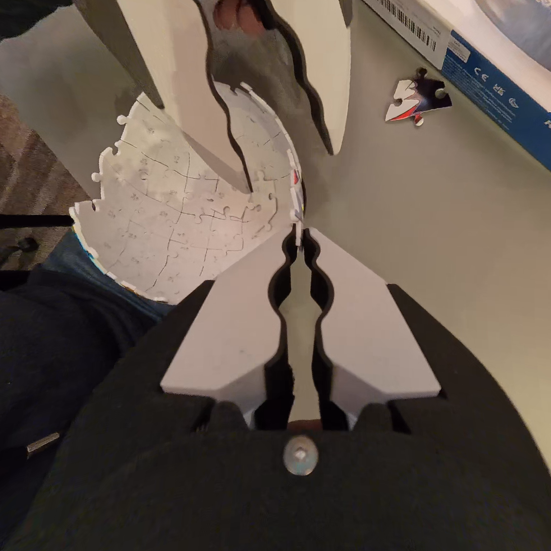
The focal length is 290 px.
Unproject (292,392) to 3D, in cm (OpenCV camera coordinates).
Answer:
(1.7, 9.9, 25.7)

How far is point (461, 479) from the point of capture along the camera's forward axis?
4.7 cm

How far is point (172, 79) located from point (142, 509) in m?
0.134

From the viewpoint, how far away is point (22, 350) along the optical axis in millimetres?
242

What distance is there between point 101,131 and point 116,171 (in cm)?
14.4

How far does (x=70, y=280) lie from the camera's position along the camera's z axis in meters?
0.341

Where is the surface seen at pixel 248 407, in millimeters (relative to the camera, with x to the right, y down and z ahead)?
(-6, 31, 74)

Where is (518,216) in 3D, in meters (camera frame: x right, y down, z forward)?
(0.153, -0.038, 0.166)

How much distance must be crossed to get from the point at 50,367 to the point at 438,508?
0.929ft

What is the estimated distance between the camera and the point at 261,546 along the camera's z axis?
43 mm

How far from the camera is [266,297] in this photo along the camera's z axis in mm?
90

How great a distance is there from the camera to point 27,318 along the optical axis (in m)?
0.259

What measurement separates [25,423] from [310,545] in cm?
24.9

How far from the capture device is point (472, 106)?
0.164m

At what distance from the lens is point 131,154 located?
185 millimetres

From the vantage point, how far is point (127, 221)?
0.187m

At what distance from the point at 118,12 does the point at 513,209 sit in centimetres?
22.1
